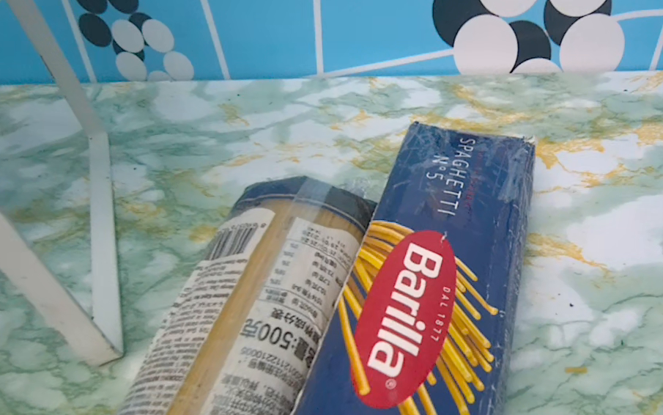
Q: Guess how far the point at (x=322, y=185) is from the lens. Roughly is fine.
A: 10 in
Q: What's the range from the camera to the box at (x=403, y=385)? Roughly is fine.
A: 6 in
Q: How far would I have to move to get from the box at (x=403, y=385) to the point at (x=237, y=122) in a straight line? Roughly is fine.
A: 11 in
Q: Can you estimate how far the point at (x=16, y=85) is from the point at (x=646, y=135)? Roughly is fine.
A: 19 in
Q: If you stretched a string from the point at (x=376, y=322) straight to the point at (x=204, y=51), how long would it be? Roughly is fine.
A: 15 in
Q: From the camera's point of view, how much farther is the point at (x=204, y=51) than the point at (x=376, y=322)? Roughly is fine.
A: 12 in
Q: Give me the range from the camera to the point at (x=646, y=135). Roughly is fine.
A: 12 in
